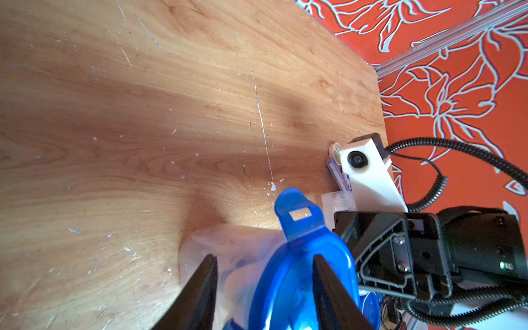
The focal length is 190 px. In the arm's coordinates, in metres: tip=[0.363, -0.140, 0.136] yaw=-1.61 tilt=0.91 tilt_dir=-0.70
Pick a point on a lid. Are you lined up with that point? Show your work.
Lid: at (283, 306)
Spot straight below the gripper: (266, 264)
Offset right in the image ≈ 0.003 m
Offset up in the image ≈ -0.016 m
Image right, in the arm's axes = (cos(yaw), sin(yaw)) = (cos(-1.61), sin(-1.61)) = (-0.039, -0.999)
Image up, in the arm's axes = (-sin(yaw), cos(yaw)) = (0.999, -0.039)
Move = offset right * image right + offset up * image up = 0.003 * (-0.039, -0.999) + (-0.016) * (0.999, -0.039) = (-0.016, -0.002) m
Goal = tip + move = (0.363, -0.140) + (-0.016, -0.002) = (0.347, -0.142) m
Length of the move = sqrt((-0.016)^2 + (-0.002)^2) = 0.016 m
Lined up (within 0.02 m)? 0.016 < 0.02, so yes
